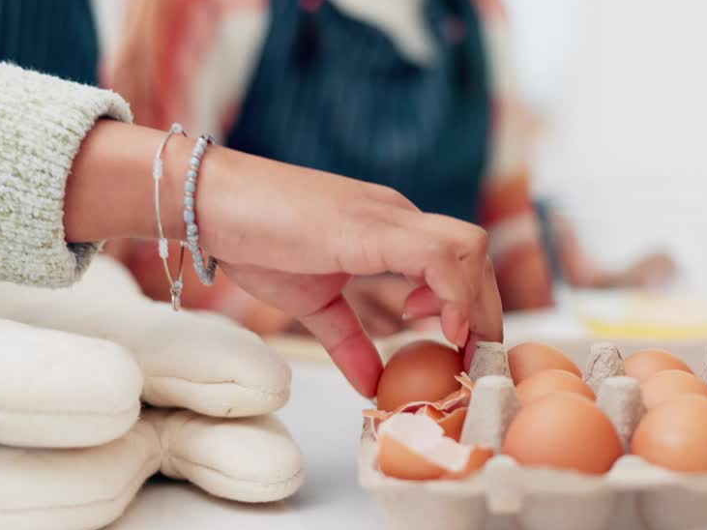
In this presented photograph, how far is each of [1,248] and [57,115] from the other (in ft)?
0.26

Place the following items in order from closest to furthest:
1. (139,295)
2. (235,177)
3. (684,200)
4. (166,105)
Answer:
(235,177), (139,295), (684,200), (166,105)

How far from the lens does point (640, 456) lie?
0.49m

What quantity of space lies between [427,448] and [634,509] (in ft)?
0.34

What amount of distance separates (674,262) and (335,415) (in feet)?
1.92

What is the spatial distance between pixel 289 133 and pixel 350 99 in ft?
0.34

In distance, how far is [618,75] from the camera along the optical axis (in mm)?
3318

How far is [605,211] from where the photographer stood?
1.22 metres

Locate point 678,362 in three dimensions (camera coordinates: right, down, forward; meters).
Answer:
(0.19, 0.06, 0.62)

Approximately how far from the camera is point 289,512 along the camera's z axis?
0.57 meters

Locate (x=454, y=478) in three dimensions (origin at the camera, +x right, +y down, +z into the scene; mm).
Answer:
(45, 96, 477)

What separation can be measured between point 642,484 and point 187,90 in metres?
1.14

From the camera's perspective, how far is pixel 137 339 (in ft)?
2.09

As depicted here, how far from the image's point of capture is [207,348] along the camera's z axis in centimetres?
61

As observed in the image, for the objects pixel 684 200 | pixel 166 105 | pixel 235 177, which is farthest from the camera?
pixel 166 105

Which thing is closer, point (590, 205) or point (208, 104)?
point (590, 205)

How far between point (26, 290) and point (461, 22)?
40.8 inches

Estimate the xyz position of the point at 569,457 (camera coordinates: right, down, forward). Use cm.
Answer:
(10, 9, 48)

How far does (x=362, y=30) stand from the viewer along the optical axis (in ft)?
5.10

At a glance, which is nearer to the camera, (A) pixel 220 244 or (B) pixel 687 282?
(A) pixel 220 244

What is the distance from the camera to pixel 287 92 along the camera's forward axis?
1.54 meters

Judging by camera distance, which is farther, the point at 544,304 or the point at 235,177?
the point at 544,304

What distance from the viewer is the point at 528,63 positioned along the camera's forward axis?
3738 millimetres
